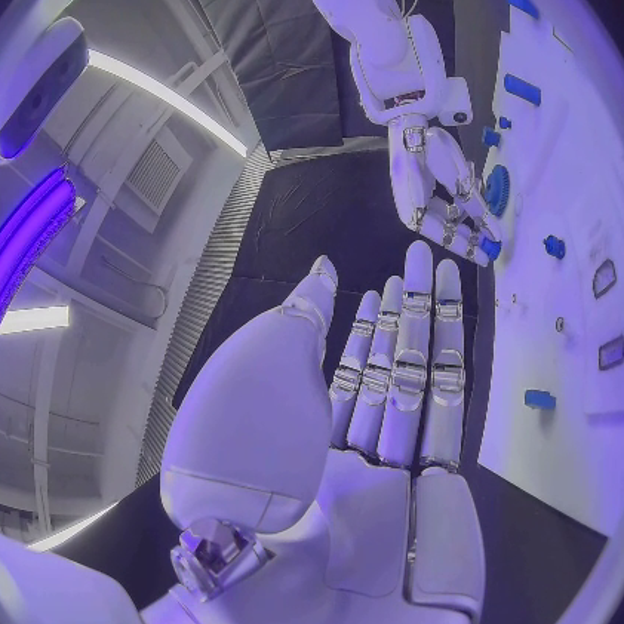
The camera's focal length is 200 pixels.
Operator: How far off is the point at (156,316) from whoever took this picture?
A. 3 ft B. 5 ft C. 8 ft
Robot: B
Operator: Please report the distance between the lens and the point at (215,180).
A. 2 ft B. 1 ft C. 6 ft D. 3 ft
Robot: C
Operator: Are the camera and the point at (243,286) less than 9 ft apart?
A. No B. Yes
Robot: B
